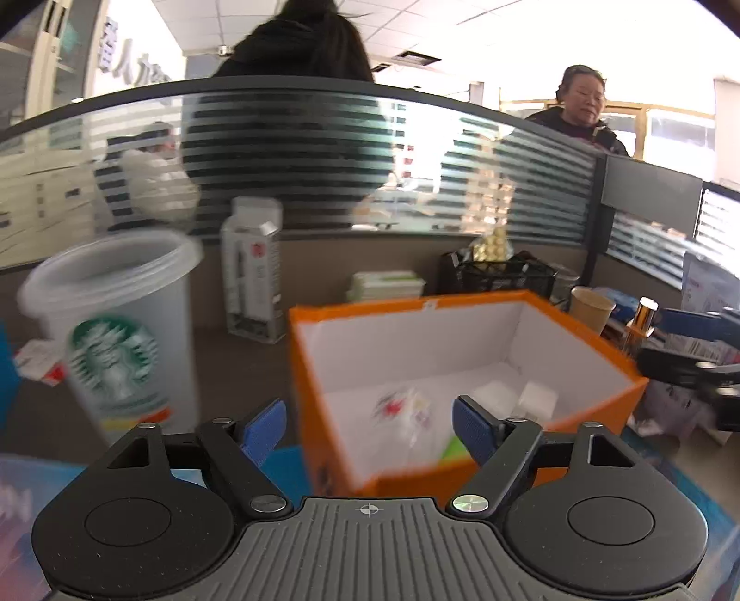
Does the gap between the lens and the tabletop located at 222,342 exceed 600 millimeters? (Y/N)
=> N
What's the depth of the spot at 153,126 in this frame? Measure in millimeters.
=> approximately 328 millimeters
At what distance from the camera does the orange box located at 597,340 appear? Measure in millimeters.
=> approximately 306 millimeters
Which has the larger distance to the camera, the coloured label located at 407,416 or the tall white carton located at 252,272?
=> the tall white carton
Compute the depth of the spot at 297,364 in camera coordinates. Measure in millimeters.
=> approximately 276 millimeters
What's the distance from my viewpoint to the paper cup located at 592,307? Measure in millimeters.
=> approximately 435 millimeters
